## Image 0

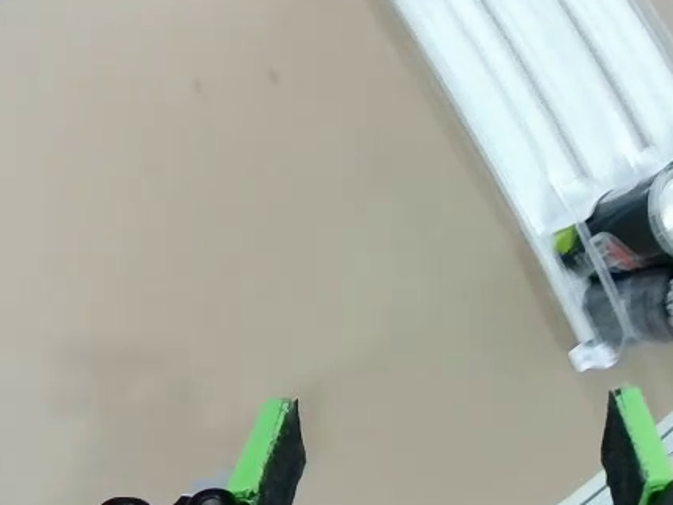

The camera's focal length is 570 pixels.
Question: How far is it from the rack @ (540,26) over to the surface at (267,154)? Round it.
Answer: About 26 centimetres.

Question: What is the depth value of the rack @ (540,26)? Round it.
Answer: About 44 centimetres.

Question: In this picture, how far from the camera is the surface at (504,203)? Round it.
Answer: About 43 centimetres.

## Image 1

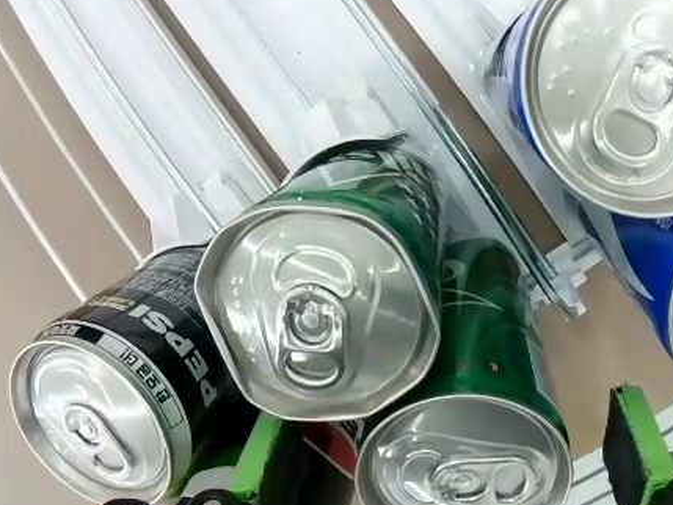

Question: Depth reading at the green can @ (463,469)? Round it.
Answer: About 12 centimetres.

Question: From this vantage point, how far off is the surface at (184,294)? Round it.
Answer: About 16 centimetres.

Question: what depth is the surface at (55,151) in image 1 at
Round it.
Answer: About 28 centimetres.

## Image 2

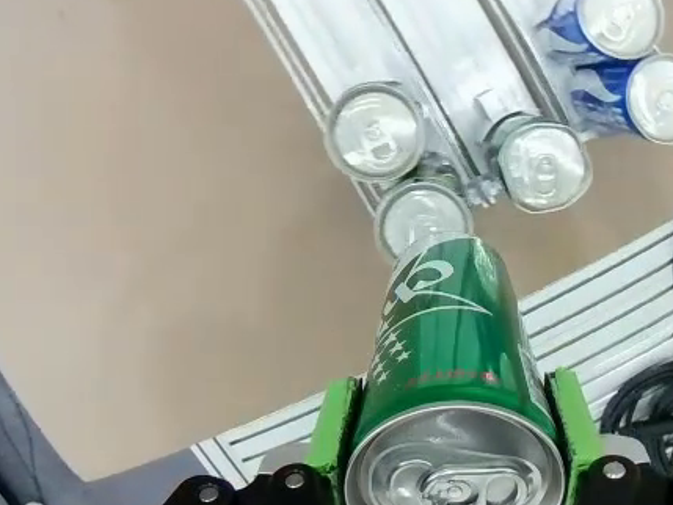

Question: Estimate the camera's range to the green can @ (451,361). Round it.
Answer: About 12 centimetres.

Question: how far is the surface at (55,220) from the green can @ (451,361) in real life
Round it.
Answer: About 49 centimetres.

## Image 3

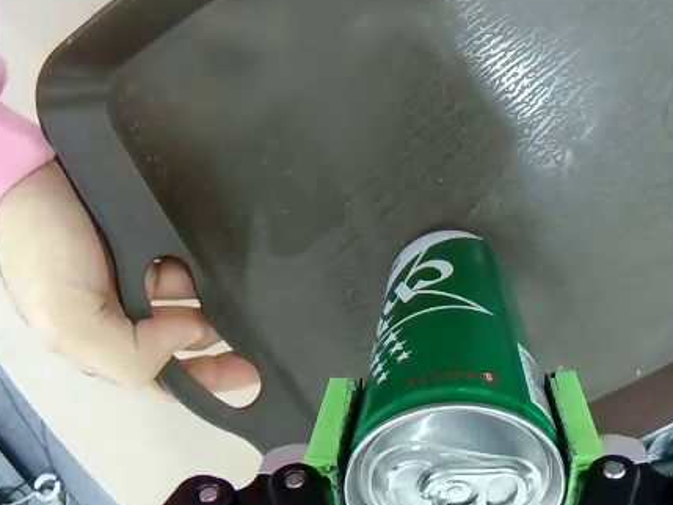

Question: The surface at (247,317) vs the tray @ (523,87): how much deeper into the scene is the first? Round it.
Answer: About 6 centimetres.

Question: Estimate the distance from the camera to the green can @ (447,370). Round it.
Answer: About 12 centimetres.

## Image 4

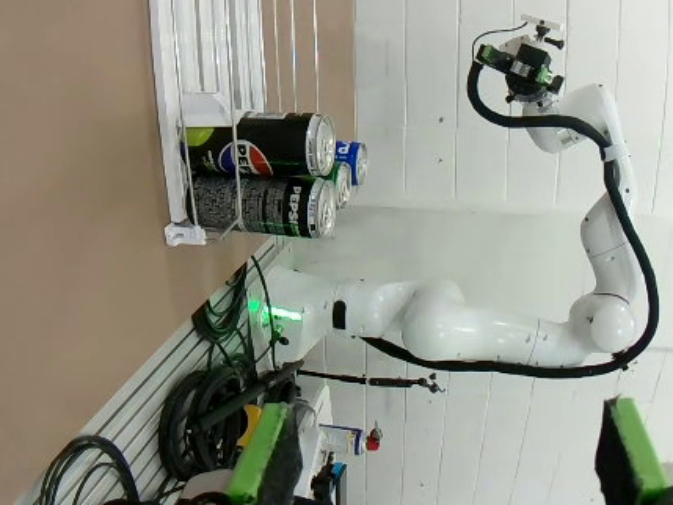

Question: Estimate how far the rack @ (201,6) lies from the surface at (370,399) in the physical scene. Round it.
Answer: About 208 centimetres.

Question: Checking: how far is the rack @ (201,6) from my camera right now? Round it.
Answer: About 51 centimetres.

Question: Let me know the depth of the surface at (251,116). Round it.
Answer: About 49 centimetres.

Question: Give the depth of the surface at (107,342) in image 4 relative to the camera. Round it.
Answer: About 45 centimetres.

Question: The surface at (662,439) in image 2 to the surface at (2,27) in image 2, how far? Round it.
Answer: About 87 centimetres.

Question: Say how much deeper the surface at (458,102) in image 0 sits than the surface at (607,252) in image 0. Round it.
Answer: About 8 centimetres.

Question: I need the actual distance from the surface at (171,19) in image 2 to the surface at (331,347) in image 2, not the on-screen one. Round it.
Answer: About 32 centimetres.

